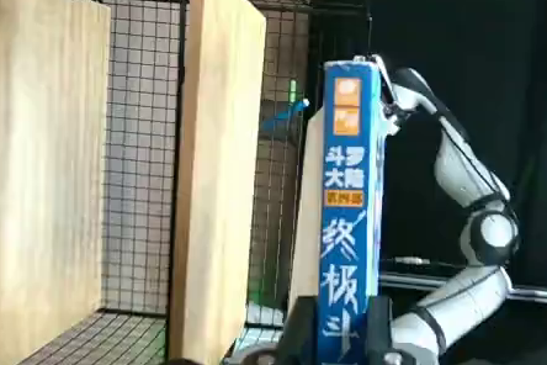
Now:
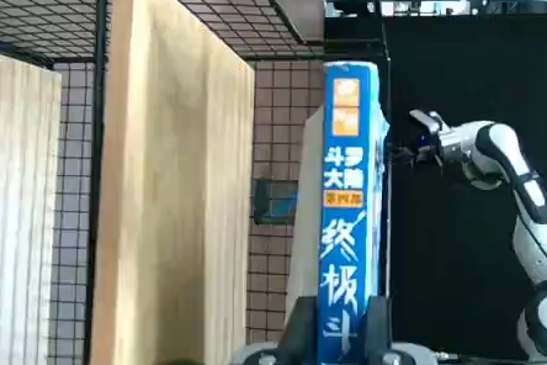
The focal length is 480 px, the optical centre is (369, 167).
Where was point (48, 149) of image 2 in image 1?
[102, 69]
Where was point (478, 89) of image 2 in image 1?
[457, 26]
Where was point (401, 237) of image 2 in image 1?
hidden
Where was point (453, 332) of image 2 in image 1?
[413, 245]
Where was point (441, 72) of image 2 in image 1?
[424, 6]
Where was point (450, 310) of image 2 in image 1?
[412, 226]
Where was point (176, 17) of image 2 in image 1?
out of view
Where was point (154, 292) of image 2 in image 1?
[208, 176]
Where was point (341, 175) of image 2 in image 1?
moved
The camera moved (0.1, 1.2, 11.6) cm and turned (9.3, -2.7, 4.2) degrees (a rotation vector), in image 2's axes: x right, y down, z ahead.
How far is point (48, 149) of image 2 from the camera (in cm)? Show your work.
Match in image 1: (102, 69)
Lens distortion: small
With the camera's turn undone = (102, 69) rotated by (-9.3, 2.7, -4.2) degrees = (132, 168)
Shift in x = 132 - 48 = 84 px
Pixels from centre = 132 - 369 = -237 px
Depth = (focal length * move right - pixels from centre * move ahead) / shift = (480 * 0.1 - (-237) * 11.6) / 84 = (48 - (-2749.2)) / 84 = 2797.2 / 84 = 33.3 cm
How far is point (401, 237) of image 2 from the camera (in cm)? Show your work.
Match in image 1: hidden, so can't triangulate
Estimated depth ~ 135.2 cm
